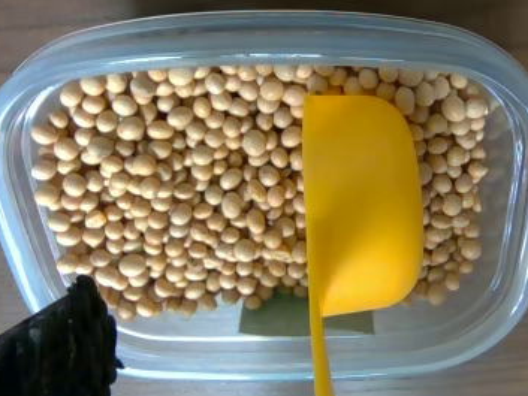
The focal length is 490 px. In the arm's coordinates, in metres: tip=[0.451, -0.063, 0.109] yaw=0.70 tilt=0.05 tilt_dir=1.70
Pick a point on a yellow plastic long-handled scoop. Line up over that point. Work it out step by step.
Yellow plastic long-handled scoop: at (361, 168)
Where the gripper would land: (331, 210)
Gap right in the picture ≈ 0.009 m
Gap up in the picture ≈ 0.009 m
Picture right, in the arm's axes = (cos(yaw), sin(yaw)) = (cos(0.70), sin(0.70)) = (0.765, 0.644)
Picture up, in the arm's axes = (-sin(yaw), cos(yaw)) = (-0.644, 0.765)
Move = gap right × picture right + gap up × picture up = 0.009 × (0.765, 0.644) + 0.009 × (-0.644, 0.765) = (0.001, 0.013) m
Target = tip + move = (0.451, -0.063) + (0.001, 0.013) = (0.452, -0.050) m
Length of the move = √(0.001² + 0.013²) = 0.013 m
Already lined up (within 0.02 m)? 0.013 < 0.02, so yes
